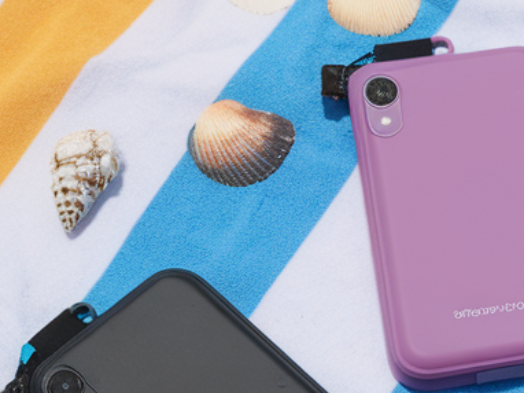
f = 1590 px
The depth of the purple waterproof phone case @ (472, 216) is 72.9 centimeters.
